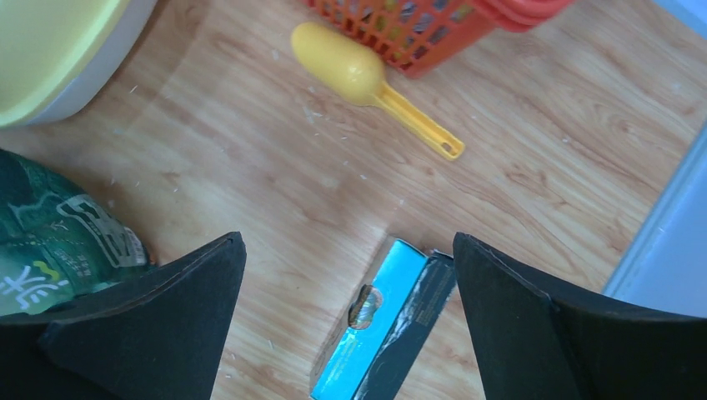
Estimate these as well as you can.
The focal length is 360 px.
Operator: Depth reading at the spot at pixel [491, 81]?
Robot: Somewhere near 0.428m.
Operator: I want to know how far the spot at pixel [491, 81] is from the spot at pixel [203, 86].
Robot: I'd say 0.336m.
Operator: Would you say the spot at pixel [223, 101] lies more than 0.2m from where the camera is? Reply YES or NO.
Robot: YES
